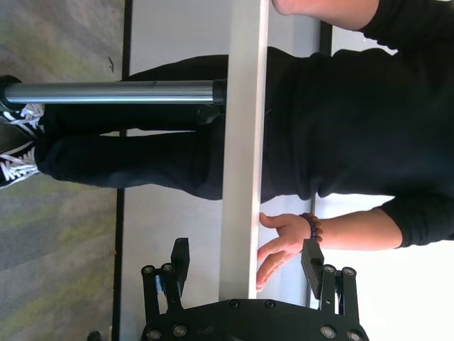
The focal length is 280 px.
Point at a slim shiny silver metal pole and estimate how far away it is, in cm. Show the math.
Position in the image: (191, 91)
Endpoints: (108, 82), (108, 103)
Apparent size = 103 − 82 = 21 px
Physical size ≈ 2.6 cm
Depth = focal length × physical size / apparent size = 280 × 2.6 / 21 = 34.7 cm
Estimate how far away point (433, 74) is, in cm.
50.9
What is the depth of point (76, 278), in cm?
116.6
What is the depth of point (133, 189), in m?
1.449
